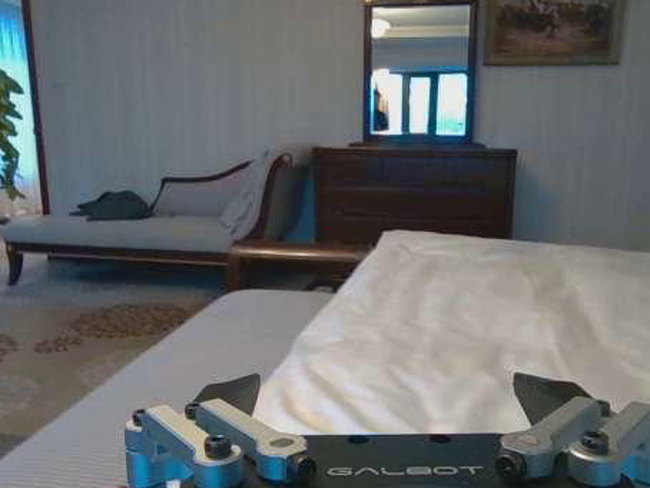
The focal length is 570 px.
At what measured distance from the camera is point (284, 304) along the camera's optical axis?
1710 mm

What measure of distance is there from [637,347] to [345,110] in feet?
9.71

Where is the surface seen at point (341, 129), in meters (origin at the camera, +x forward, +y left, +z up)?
(3.650, -0.108, 0.735)

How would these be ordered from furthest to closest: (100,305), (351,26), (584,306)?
(351,26) → (100,305) → (584,306)

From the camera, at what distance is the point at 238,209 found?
3316mm

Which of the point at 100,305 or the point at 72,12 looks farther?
the point at 72,12

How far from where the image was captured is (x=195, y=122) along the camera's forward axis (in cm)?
383.2

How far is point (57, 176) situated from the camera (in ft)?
13.41

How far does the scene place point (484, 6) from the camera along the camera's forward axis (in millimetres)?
3341

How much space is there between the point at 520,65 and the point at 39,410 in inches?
120.23

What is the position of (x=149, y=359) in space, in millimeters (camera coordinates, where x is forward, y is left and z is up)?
(1316, 403, -268)

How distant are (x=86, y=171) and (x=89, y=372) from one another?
2.16 m

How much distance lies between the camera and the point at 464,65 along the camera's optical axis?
341.0 cm

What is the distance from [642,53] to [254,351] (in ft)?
10.07

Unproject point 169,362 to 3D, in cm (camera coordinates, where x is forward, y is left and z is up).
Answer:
(130.0, 35.3, -27.1)

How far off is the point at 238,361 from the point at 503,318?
61.7 cm

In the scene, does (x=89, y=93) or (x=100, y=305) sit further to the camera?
(x=89, y=93)

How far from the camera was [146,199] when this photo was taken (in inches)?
157.49

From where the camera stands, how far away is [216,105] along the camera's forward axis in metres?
3.78

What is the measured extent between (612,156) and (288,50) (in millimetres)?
2114

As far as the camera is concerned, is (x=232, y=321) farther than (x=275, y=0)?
No

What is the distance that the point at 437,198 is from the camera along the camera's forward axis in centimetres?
315.8

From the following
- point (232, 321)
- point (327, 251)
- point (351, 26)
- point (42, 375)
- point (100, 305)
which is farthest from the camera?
point (351, 26)
